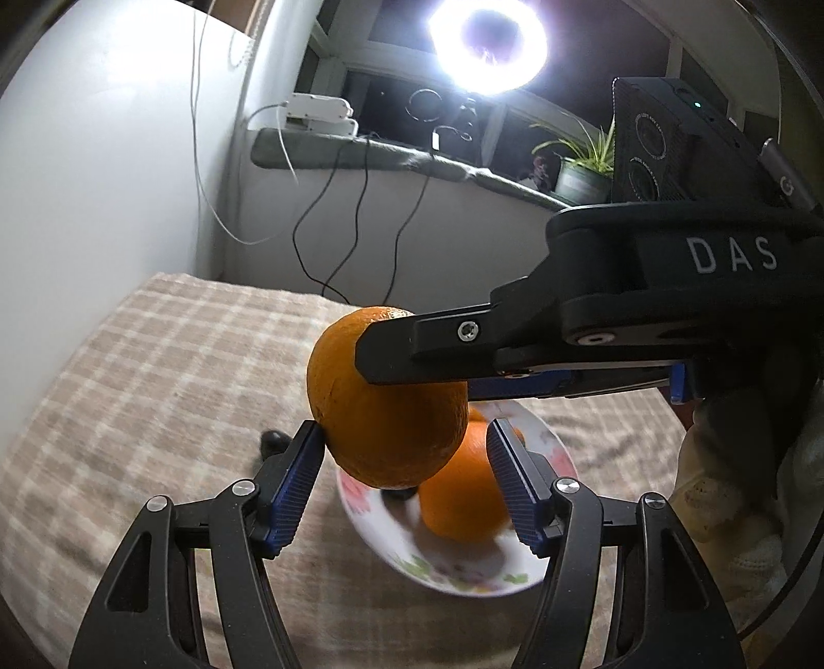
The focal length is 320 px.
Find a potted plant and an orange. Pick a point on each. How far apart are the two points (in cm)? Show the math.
Potted plant: at (585, 177), depth ≈ 57.9 cm
Orange: at (390, 437), depth ≈ 10.2 cm
Gap across the image ≈ 59.0 cm
Depth gap = 57.9 - 10.2 = 47.7 cm
Distance = √(gap across the image² + depth gap²) = √(59.0² + 47.7²) = 75.9 cm
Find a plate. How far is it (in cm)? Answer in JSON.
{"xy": [496, 567], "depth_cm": 14.5}
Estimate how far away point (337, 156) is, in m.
0.491
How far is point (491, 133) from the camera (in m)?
1.094
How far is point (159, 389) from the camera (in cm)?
20.3
